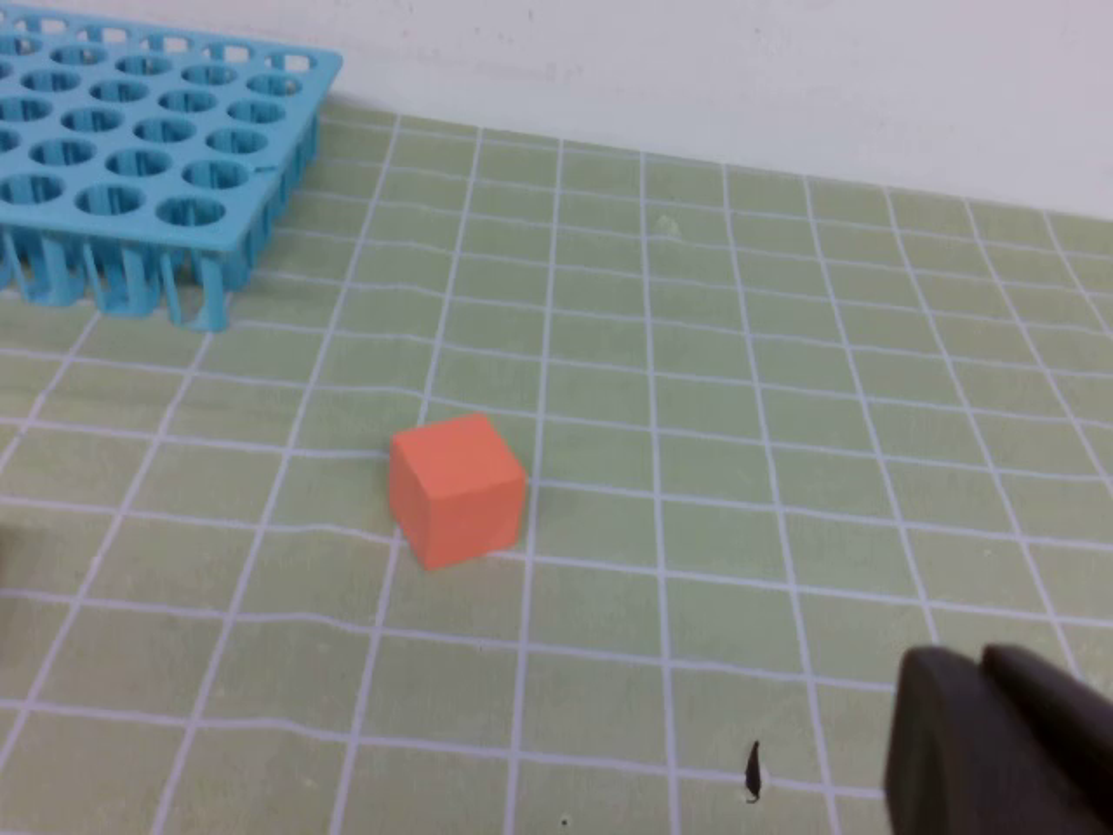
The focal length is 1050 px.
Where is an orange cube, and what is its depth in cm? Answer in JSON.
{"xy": [456, 489], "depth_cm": 34.5}
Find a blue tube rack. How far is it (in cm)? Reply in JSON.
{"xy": [141, 166], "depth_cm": 46.4}
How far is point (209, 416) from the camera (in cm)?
41.1
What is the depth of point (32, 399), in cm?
40.6
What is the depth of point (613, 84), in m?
0.601
